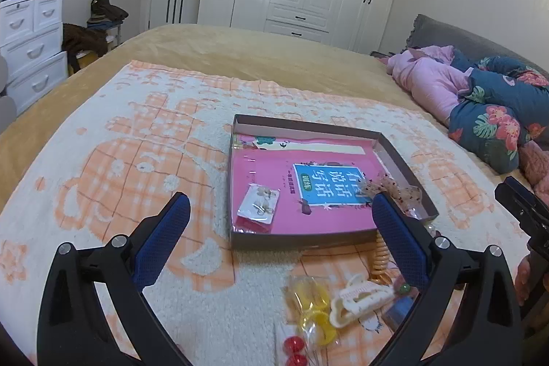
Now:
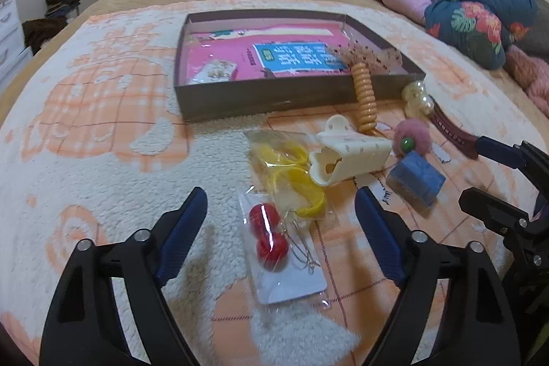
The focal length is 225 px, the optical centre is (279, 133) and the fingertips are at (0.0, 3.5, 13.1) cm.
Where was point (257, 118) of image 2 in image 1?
[292, 256]
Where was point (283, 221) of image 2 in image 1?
[305, 345]
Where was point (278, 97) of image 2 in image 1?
[313, 243]
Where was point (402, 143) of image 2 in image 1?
[401, 287]
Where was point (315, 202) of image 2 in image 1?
[328, 335]
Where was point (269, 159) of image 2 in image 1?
[302, 303]
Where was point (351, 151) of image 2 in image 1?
[361, 311]
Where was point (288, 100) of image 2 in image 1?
[318, 245]
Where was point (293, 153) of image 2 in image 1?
[319, 299]
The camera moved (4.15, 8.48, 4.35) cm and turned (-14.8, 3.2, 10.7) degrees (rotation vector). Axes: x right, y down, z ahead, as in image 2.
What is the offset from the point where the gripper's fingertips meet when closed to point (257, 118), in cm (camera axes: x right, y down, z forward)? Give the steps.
In image 1: (292, 256)
Lens distortion: too large to triangulate
Depth ≈ 20.6 cm
Right of the camera = (x − centre x) × depth ÷ focal length = (257 − 279) × 20.6 ÷ 225 = -2.0 cm
Down from the camera = (y − centre y) × depth ÷ focal length = (118 − 133) × 20.6 ÷ 225 = -1.4 cm
From the fingertips = (right, down, depth) − fingertips = (-2.0, -1.4, 20.6) − (0.0, 3.5, 13.1) = (-2.0, -4.9, 7.5) cm
If I closed now, would that point be between the fingertips? no
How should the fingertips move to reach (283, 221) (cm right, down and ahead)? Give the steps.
In image 1: (305, 345)
Lens distortion: too large to triangulate
Depth ≈ 12.2 cm
Right of the camera ≈ 0.2 cm
Down from the camera ≈ 5.0 cm
From the fingertips = (right, down, depth) − fingertips = (0.2, 5.0, 12.2) − (0.0, 3.5, 13.1) = (0.2, 1.5, -0.9) cm
If I closed now, would that point be between the fingertips? maybe
